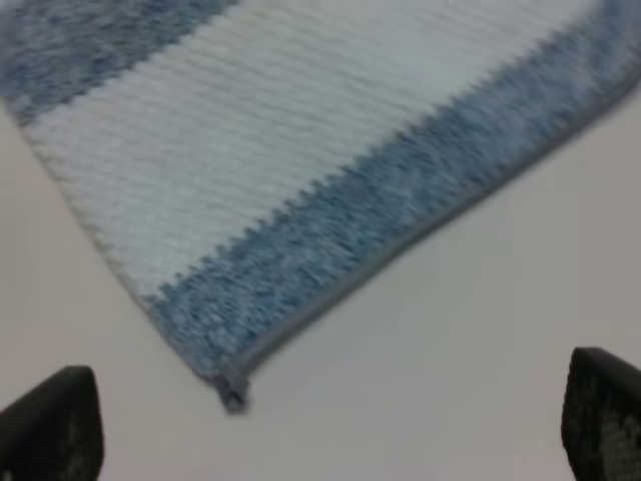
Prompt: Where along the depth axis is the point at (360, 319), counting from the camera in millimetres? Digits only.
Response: 332

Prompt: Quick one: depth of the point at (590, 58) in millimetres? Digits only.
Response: 334

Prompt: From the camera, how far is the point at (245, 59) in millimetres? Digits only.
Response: 287

